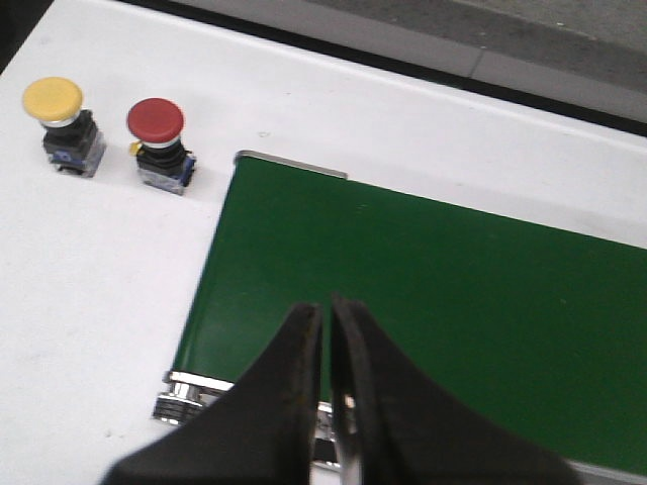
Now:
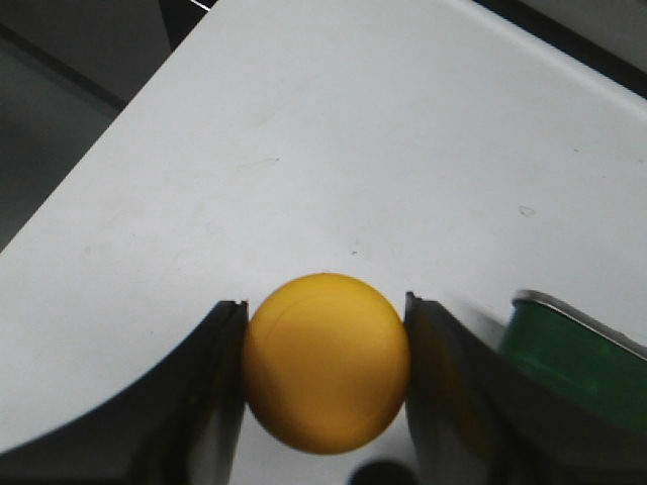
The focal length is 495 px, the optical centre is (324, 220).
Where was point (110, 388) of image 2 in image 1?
out of view
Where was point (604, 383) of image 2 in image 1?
[287, 185]
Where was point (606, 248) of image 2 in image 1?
[324, 142]
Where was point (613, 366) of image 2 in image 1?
[291, 175]
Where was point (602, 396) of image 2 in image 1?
[287, 191]
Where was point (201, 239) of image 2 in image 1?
[36, 198]
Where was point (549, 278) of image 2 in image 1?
hidden
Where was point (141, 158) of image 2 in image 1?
out of view
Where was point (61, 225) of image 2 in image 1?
out of view
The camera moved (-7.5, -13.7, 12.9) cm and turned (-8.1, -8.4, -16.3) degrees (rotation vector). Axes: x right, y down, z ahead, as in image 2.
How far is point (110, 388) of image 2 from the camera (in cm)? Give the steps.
Same point in image 1: out of view, so can't triangulate
Estimated depth ~ 24.8 cm
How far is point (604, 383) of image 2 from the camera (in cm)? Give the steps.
Same point in image 1: (287, 185)
Lens distortion: small
Without the rotation = (287, 185) rotated by (8.1, 8.4, 16.3) degrees = (380, 115)
Disparity in y = 115 - 383 = -268 px
Pixels from centre = 115 - 220 = -105 px
Depth = (focal length * move down - pixels from centre * move ahead) / disparity = (495 * (-13.7) - (-105) * 12.9) / (-268) = (-6781.5 - (-1354.5)) / (-268) = -5427 / (-268) = 20.2 cm
